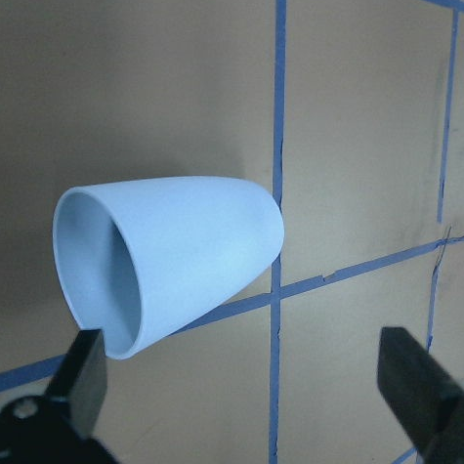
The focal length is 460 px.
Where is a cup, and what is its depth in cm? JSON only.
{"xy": [153, 253], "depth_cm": 18.2}
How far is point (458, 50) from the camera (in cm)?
44.5
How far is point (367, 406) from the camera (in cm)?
44.6
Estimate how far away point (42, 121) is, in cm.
21.7
